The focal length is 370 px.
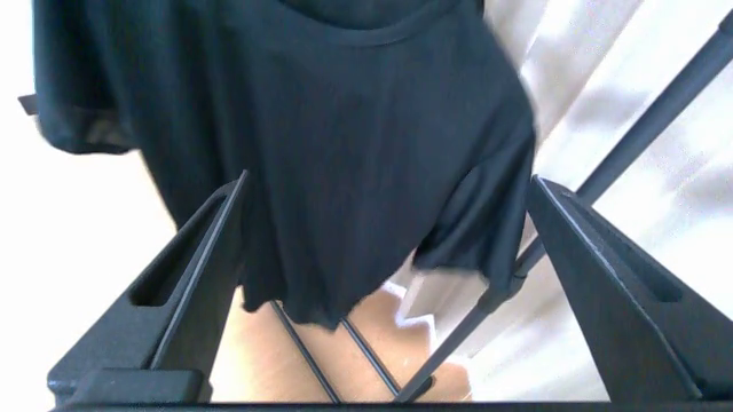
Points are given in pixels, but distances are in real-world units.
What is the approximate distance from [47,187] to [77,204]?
134 millimetres

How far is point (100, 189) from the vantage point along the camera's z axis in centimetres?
130.8

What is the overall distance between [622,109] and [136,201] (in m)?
1.421

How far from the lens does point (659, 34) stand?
44.7cm

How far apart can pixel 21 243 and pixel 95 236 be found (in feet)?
0.642

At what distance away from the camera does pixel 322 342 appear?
1125 mm

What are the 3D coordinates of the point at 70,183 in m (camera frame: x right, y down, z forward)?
(-1.038, -0.082, 1.296)

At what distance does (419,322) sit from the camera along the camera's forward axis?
121.7 centimetres

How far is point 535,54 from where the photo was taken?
0.572 m

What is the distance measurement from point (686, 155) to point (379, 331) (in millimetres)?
912

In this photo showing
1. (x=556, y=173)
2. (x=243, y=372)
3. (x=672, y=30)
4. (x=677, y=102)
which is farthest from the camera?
(x=243, y=372)

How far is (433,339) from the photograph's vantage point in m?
1.189

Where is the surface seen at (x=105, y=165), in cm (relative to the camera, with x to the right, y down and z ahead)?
(-97.0, -15.6, 138.1)

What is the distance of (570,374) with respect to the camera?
904mm

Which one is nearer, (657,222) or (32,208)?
(657,222)

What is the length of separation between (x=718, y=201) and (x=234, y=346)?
44.23 inches

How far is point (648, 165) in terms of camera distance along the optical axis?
1.751 ft

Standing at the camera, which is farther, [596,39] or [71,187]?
[71,187]

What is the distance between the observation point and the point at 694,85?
26.1cm

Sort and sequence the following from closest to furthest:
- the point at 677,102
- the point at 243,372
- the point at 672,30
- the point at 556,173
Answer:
1. the point at 677,102
2. the point at 672,30
3. the point at 556,173
4. the point at 243,372

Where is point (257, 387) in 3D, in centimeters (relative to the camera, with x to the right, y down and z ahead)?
(-29.3, 50.5, 102.0)

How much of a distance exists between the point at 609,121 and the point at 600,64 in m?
0.087

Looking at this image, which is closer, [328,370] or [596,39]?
[596,39]
